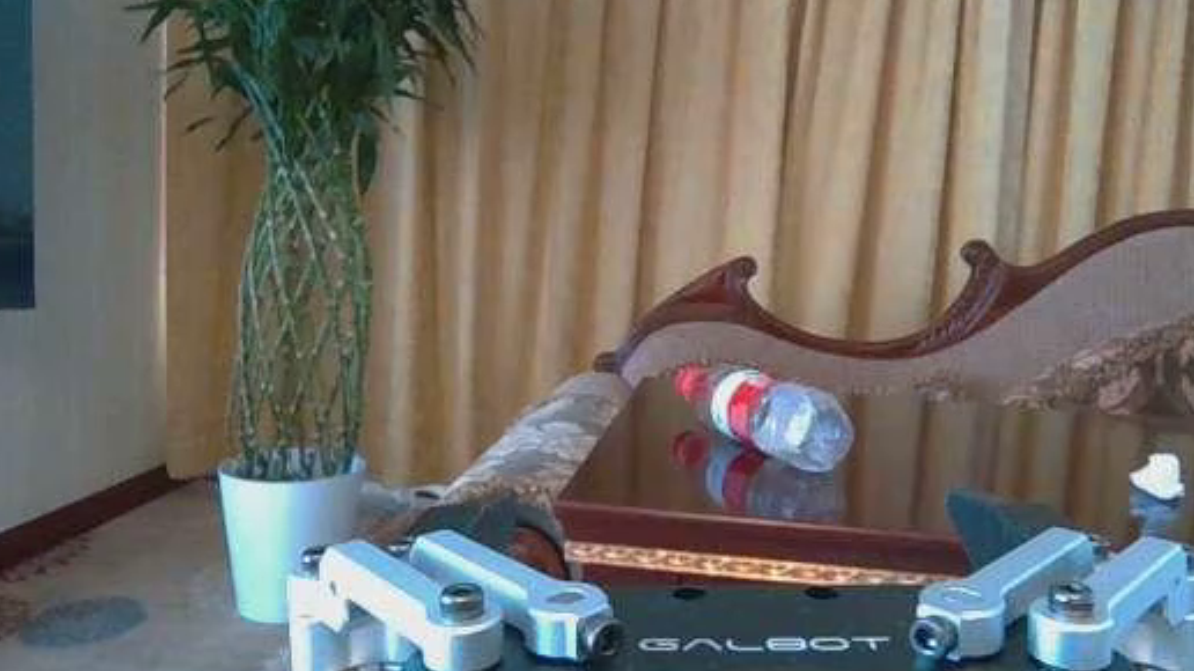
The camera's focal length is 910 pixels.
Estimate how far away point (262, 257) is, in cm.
208.5
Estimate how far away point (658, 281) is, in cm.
275.1
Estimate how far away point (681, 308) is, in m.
2.19
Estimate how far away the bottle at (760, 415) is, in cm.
74.1
